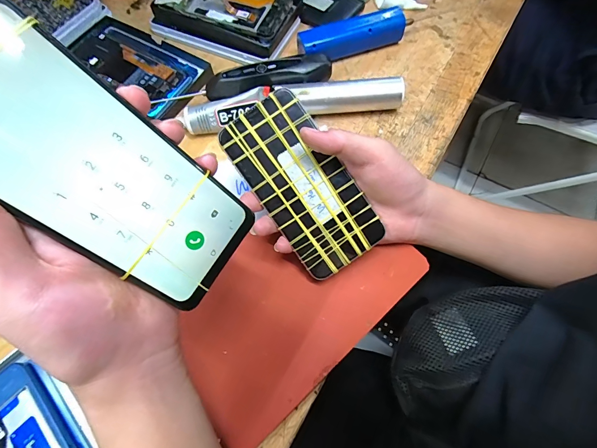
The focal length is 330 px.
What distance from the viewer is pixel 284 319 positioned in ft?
0.951

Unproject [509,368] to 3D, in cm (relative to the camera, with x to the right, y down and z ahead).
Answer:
(20.8, 14.3, 32.7)

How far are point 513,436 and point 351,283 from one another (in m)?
0.182

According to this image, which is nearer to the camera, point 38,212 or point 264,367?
point 38,212

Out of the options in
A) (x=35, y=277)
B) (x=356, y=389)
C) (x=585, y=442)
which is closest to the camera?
(x=35, y=277)

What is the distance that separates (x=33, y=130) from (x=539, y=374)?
400 millimetres

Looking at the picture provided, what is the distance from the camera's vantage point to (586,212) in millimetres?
1119

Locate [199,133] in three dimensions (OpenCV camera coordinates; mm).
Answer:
(-111, -102, 374)

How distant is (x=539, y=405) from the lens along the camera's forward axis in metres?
0.275

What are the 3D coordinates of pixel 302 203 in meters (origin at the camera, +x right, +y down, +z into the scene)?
(0.003, -0.017, 0.282)

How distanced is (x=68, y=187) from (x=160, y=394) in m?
0.120

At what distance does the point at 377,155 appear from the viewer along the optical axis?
258mm

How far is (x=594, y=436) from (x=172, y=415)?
276 millimetres

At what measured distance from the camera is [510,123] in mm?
1262

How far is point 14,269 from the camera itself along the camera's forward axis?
5.47 inches

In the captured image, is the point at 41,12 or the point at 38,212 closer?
the point at 38,212

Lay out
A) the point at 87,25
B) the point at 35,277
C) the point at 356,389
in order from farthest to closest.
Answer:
the point at 87,25 → the point at 356,389 → the point at 35,277

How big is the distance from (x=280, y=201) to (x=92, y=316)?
0.162m

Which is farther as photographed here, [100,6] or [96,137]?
[100,6]

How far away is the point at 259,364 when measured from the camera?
0.906ft

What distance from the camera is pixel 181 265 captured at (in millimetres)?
192

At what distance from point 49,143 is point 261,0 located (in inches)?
14.44

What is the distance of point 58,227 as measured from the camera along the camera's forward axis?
157mm
